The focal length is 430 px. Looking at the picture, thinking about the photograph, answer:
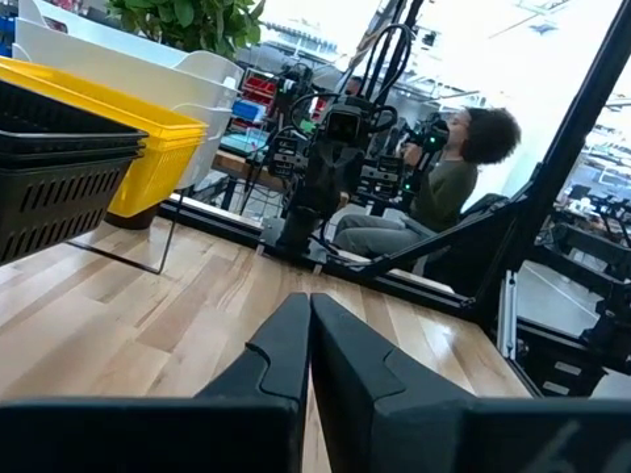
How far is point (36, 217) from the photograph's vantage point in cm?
18.1

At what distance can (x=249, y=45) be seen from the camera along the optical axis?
0.642 m

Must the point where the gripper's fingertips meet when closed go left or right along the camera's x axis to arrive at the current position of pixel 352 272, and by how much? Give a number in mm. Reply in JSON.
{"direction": "right", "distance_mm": 68}

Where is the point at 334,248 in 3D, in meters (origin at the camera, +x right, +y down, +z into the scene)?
(0.034, 0.024, 0.818)

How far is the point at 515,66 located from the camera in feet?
13.922

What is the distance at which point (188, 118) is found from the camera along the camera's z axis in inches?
14.61

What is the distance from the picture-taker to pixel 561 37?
4.101 m

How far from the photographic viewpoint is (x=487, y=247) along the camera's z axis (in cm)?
83.2

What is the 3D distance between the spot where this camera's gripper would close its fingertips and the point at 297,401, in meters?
0.049

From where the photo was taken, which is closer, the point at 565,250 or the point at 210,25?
the point at 210,25

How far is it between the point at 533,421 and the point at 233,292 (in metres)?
0.565

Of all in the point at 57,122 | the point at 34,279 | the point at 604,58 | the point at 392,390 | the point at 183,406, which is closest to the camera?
the point at 183,406

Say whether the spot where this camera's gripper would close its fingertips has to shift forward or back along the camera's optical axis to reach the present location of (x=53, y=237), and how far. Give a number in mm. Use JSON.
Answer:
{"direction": "forward", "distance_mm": 97}

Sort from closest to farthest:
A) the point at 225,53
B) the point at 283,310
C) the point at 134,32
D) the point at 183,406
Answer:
the point at 183,406
the point at 283,310
the point at 134,32
the point at 225,53

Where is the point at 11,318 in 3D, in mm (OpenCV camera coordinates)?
(-278, 75, 362)

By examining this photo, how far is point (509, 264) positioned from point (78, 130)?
2.409 ft

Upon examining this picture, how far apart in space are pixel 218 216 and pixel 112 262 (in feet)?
1.068

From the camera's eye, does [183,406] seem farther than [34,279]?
No

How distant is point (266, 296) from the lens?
608 mm

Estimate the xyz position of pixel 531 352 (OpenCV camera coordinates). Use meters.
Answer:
(0.402, 0.218, 0.830)

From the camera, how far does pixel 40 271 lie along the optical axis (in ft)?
1.489

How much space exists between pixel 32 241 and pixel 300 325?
169 mm

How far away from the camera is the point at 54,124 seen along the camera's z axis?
252 millimetres

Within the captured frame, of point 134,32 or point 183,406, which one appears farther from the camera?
point 134,32

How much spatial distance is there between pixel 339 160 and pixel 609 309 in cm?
59.7

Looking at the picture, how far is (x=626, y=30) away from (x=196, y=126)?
708 millimetres

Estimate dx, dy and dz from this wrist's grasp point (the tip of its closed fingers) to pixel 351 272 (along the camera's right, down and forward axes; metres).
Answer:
(0.065, 0.047, 0.692)
